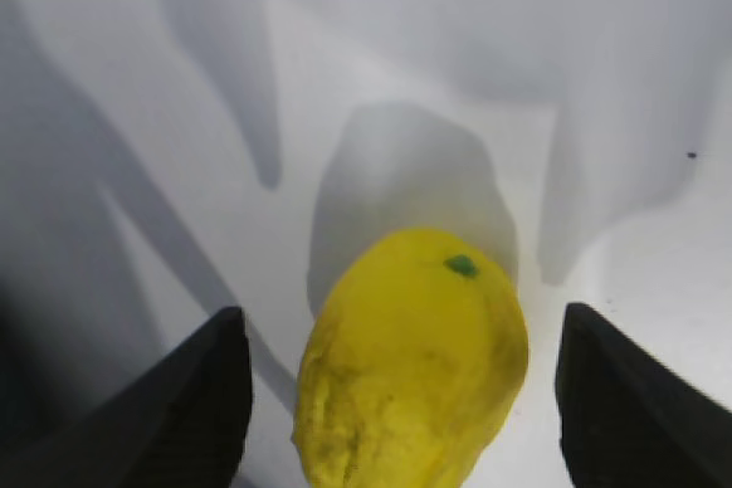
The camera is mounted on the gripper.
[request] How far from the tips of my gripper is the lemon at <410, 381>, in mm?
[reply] 7
